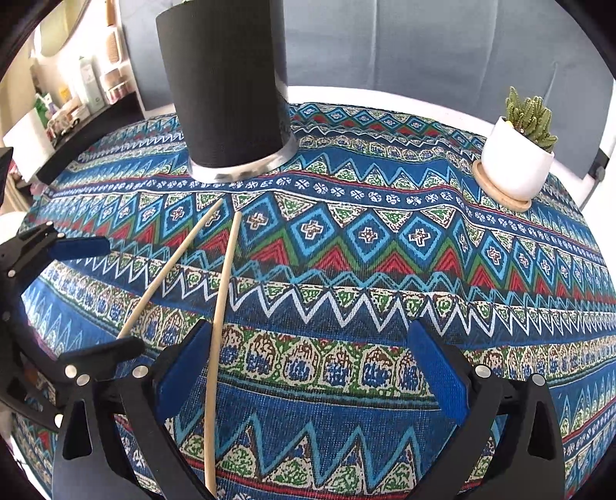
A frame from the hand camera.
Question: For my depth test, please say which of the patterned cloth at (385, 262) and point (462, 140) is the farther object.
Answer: point (462, 140)

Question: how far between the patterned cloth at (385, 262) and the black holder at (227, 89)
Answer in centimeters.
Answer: 16.3

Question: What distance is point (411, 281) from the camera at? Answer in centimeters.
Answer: 12.7

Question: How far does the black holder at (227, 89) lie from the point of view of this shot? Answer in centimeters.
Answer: 13.4

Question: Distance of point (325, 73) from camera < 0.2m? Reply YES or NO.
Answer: NO

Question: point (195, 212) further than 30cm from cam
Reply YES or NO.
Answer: NO

